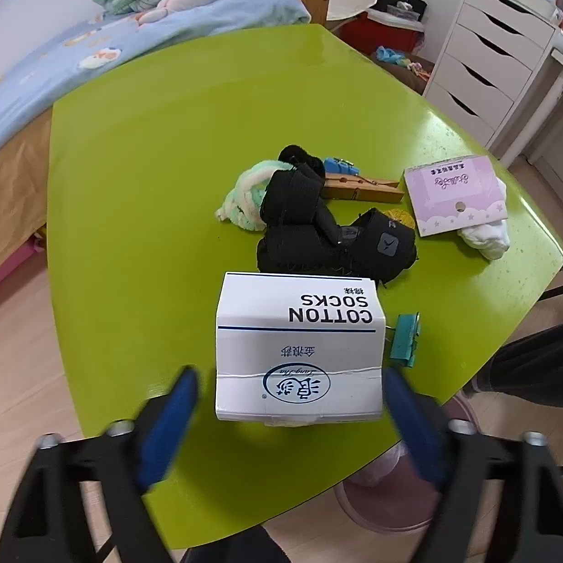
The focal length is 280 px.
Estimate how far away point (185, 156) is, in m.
0.187
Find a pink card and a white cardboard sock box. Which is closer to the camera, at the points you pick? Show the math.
Pink card: at (454, 194), depth ~ 14.8 cm
White cardboard sock box: at (298, 346), depth ~ 10.1 cm
Comparison: 10.1 < 14.8
Closer: white cardboard sock box
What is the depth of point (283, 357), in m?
0.101
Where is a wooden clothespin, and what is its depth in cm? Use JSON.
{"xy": [360, 189], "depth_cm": 16.7}
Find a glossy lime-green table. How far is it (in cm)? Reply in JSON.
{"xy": [142, 217], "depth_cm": 16.5}
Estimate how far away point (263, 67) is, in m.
0.251
